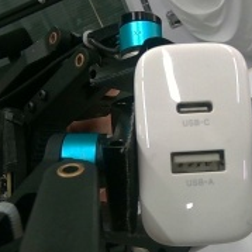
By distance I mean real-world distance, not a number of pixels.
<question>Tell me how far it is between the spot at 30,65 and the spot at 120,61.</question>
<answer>5.0 centimeters.</answer>
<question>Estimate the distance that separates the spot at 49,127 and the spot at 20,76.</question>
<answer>2.5 centimeters.</answer>
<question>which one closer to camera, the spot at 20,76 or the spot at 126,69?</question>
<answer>The spot at 126,69.</answer>
